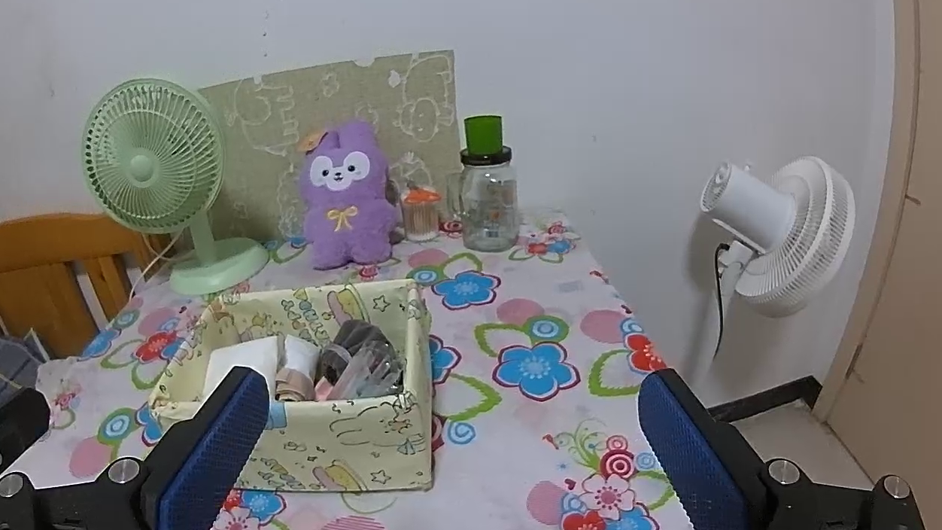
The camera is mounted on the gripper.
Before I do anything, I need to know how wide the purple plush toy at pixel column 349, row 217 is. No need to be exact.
roughly 123 mm
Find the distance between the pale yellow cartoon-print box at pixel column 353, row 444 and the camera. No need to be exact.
roughly 276 mm
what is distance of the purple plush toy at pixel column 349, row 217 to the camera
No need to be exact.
roughly 638 mm
